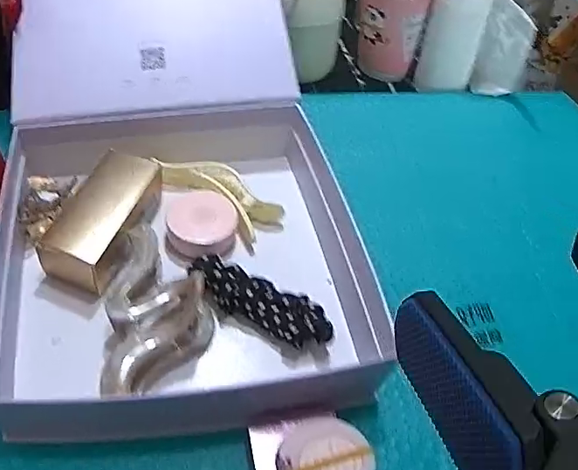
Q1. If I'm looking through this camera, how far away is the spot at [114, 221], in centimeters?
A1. 33 centimeters

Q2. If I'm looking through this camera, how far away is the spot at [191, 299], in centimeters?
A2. 30 centimeters

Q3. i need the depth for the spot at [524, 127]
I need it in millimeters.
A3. 504 millimeters

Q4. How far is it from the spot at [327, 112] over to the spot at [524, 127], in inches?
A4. 8 inches

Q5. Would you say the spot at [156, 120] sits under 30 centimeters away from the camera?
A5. no

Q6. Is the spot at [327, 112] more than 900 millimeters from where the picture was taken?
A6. no

